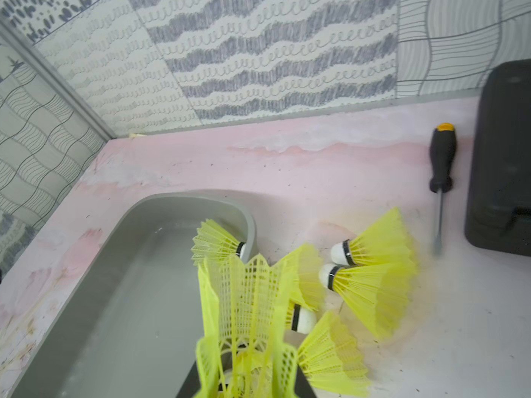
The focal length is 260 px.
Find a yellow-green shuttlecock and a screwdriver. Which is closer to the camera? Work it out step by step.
Yellow-green shuttlecock: pixel (215, 243), depth ~ 32.7 cm
Screwdriver: pixel (442, 149), depth ~ 28.8 cm
Comparison: 28.8 < 32.7
Closer to the camera: screwdriver
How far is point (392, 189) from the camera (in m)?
0.311
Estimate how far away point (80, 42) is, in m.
0.569
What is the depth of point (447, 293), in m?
0.234
